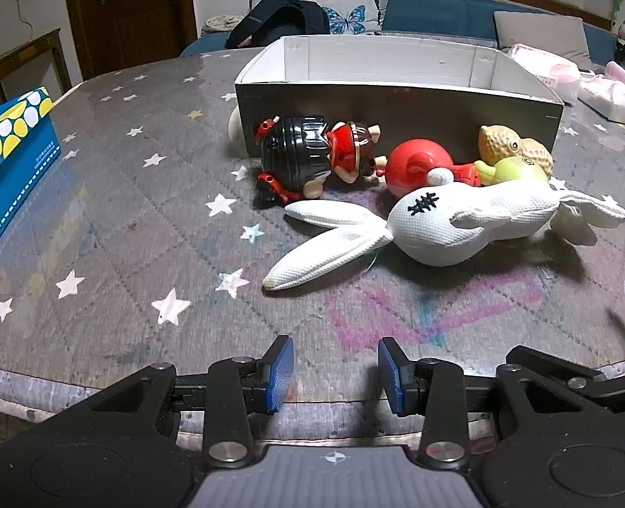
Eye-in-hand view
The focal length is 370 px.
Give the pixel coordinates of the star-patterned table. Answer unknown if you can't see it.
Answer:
(134, 223)
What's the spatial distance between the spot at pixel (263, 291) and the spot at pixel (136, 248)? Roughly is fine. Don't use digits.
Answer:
Eleven centimetres
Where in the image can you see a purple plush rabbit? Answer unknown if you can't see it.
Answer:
unknown
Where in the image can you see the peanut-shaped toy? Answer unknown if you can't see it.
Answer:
(514, 149)
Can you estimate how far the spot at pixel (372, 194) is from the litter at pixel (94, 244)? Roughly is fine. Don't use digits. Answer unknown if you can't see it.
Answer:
unknown
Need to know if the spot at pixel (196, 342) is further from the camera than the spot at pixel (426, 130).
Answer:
No
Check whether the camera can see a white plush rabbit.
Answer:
Yes
